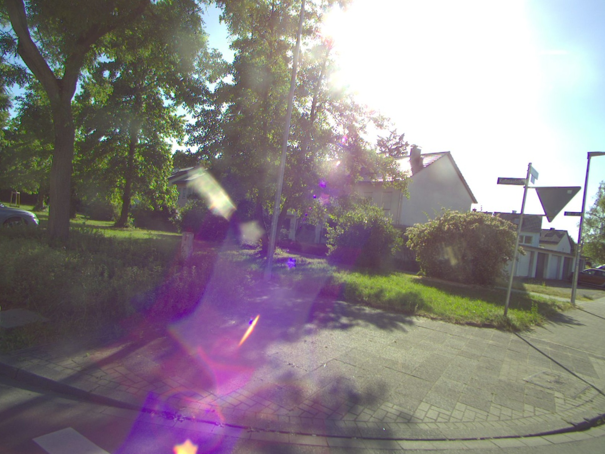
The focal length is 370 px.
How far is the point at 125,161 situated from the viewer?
24.6 m

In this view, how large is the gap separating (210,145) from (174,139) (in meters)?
12.2

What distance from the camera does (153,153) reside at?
2458cm

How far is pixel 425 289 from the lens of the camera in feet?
38.6

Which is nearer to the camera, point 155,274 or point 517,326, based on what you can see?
point 155,274

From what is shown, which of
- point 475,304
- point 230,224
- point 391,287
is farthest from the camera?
point 230,224

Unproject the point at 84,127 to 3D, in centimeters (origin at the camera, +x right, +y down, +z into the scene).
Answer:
(-1543, -675, 2628)

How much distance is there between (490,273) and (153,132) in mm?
21766

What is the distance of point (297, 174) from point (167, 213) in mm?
21264

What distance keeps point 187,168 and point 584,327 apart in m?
14.2

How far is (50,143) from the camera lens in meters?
8.73

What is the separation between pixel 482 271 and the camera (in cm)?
1472

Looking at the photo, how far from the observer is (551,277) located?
1361 inches

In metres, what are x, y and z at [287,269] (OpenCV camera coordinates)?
(-0.47, 1.31, 11.83)

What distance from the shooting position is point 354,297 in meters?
8.82

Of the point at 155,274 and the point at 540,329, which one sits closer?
the point at 155,274

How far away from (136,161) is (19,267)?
23682 millimetres

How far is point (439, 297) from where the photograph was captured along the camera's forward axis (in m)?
10.2

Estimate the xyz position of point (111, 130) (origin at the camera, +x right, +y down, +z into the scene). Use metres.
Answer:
(-11.64, -5.66, 22.63)

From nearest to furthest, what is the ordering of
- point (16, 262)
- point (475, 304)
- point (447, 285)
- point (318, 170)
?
point (16, 262) < point (475, 304) < point (447, 285) < point (318, 170)

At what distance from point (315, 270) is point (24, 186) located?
28874mm

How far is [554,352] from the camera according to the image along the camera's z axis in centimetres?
657
